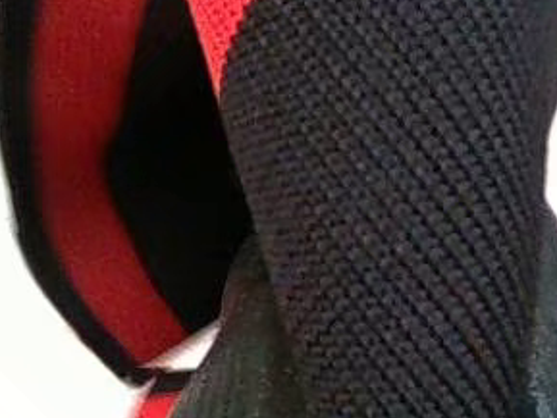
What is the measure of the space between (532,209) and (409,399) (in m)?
0.017

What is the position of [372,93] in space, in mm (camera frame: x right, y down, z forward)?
(7, -8, 56)

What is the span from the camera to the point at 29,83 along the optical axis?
111 mm

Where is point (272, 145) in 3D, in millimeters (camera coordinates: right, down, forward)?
(0, -5, 61)

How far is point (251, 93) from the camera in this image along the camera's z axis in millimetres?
62

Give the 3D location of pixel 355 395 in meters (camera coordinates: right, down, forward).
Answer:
(0.006, 0.014, 0.056)

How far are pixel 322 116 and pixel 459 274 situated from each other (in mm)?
15

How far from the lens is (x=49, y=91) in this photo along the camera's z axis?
112 millimetres

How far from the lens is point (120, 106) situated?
0.116 meters

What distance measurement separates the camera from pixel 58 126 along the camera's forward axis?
11.6 centimetres

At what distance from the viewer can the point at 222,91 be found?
6.4 cm

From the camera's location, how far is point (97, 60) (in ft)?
0.359

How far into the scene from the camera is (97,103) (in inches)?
4.53

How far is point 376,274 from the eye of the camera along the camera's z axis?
56 millimetres

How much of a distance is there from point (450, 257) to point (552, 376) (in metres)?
0.015
